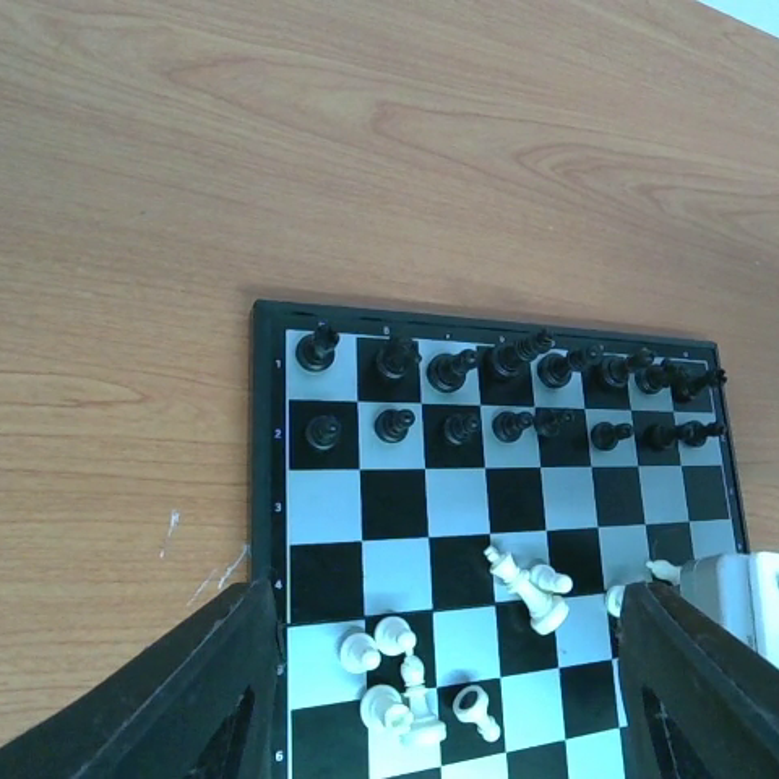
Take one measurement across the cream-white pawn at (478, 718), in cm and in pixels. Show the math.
True span ≈ 2.6 cm
Opposite edges: (463, 688), (490, 742)
Span in pixels = √((490 − 463)² + (742 − 688)²) = 60 px
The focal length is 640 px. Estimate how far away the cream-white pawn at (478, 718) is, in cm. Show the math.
Distance from the camera = focal length × true span ÷ span in pixels = 640 × 2.6 ÷ 60 = 27.7 cm
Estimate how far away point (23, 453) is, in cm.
25.1
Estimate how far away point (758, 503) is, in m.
0.40
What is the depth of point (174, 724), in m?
0.07
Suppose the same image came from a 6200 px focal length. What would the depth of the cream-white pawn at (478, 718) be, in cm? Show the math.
Distance from the camera = focal length × true span ÷ span in pixels = 6200 × 2.6 ÷ 60 = 268.7 cm
